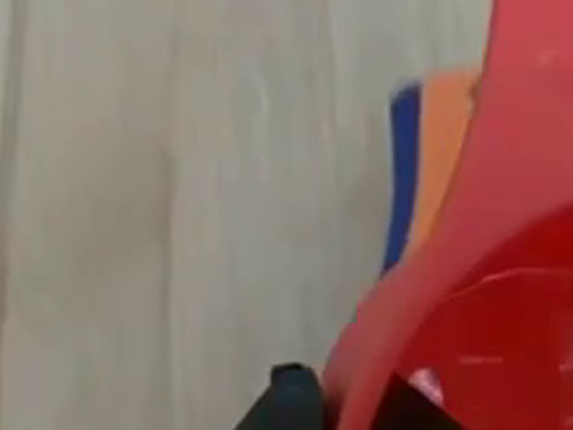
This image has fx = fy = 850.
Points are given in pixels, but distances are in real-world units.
* **measured distance pixel (32, 418) to pixel (1, 32):** 0.119m.
* **straight-line distance pixel (308, 337) to pixel (527, 334):** 0.097m.
* **pixel (35, 251) z-depth:** 0.228m.
